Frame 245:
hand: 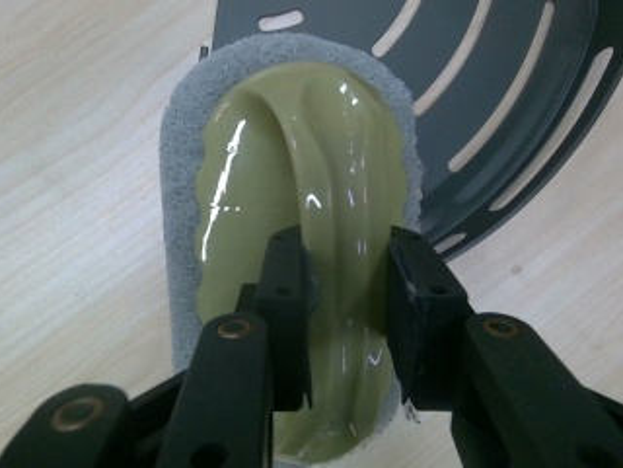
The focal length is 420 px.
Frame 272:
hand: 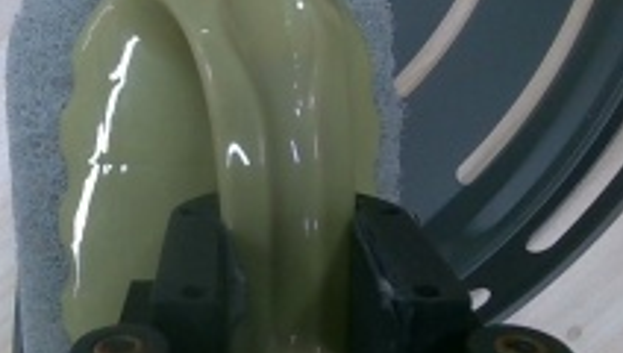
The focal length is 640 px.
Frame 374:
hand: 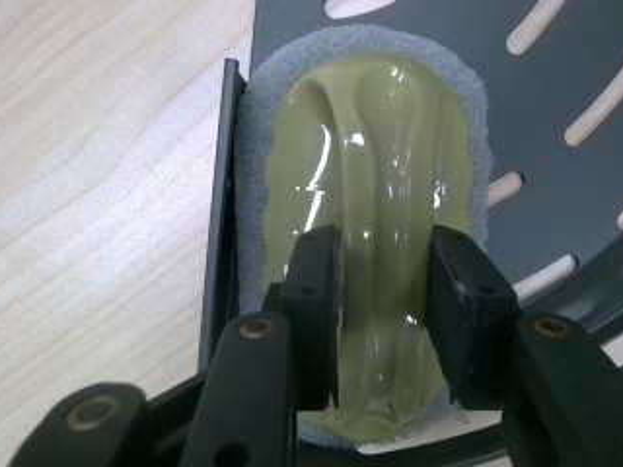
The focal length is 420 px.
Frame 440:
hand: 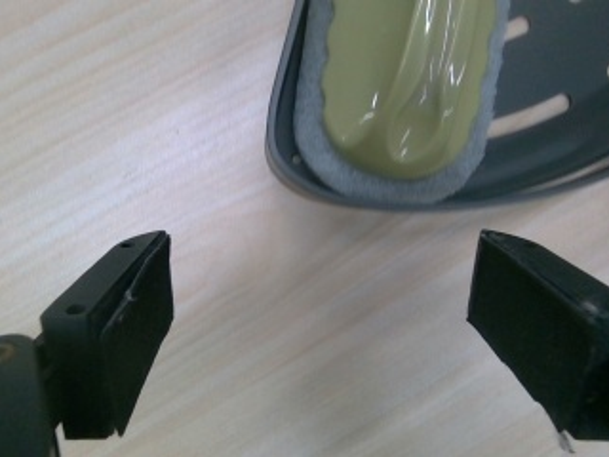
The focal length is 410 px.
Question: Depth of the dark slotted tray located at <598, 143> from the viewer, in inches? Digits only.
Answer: 7.9

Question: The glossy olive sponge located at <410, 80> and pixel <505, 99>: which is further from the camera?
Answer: pixel <505, 99>

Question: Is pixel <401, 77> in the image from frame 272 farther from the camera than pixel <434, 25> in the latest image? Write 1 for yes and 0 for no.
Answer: 1

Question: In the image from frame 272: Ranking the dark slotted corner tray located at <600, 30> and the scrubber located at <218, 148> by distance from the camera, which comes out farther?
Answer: dark slotted corner tray

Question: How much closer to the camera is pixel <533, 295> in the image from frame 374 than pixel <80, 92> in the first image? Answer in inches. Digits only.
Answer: 2.2

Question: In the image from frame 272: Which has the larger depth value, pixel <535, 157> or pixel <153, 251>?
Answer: pixel <535, 157>

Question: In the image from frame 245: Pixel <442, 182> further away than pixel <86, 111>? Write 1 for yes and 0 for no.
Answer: 1

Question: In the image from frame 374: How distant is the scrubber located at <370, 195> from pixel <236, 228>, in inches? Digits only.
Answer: 1.8

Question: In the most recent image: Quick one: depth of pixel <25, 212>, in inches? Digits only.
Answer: 6.8

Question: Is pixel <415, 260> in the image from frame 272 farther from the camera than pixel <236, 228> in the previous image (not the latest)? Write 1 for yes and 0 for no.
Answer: 0

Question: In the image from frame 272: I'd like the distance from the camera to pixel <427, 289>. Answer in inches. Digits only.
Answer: 3.1

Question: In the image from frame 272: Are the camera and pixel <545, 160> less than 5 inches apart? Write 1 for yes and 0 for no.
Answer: 0

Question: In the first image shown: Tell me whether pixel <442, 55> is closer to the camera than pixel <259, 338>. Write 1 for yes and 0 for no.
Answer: 0

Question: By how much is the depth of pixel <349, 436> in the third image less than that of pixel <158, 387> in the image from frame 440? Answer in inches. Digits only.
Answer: 3.2

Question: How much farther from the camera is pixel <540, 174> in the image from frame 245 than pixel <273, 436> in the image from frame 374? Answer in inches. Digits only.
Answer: 7.1

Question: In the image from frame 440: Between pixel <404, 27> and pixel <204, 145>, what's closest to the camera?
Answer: pixel <404, 27>

